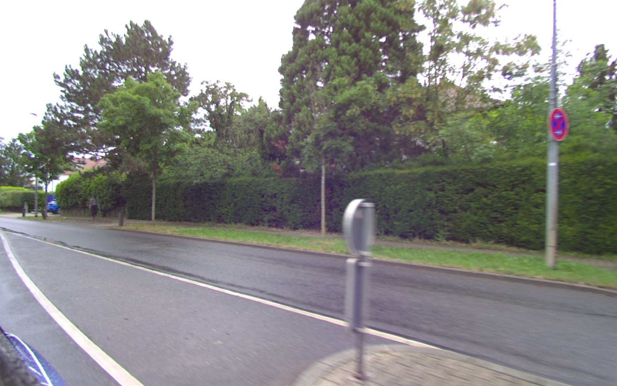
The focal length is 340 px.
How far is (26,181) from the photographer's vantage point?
7538 centimetres

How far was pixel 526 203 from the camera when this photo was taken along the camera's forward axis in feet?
29.0

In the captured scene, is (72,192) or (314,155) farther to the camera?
(72,192)

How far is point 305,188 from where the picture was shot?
44.3 feet

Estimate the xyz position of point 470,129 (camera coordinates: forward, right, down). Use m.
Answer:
(10.84, 5.14, -1.96)

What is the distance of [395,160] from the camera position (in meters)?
11.9

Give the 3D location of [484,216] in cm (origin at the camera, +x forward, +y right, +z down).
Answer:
(939, 484, 62)

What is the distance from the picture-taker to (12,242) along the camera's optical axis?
12518 millimetres

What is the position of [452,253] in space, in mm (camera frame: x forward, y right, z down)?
(8330, 3508, 1420)

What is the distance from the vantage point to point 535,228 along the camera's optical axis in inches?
339

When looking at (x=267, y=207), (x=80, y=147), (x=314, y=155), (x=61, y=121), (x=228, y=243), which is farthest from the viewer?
(x=61, y=121)

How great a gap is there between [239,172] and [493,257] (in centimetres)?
1214

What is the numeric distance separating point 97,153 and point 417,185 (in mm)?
19277

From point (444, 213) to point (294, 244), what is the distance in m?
4.69

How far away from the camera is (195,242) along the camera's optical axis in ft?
38.8

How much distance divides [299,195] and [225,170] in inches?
210

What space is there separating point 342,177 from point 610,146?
734 centimetres

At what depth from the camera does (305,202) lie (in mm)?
13524

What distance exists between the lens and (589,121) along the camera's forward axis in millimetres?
9165

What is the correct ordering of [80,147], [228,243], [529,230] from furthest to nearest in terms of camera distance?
1. [80,147]
2. [228,243]
3. [529,230]

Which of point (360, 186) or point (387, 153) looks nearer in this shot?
point (360, 186)

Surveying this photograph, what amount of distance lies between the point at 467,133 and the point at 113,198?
967 inches
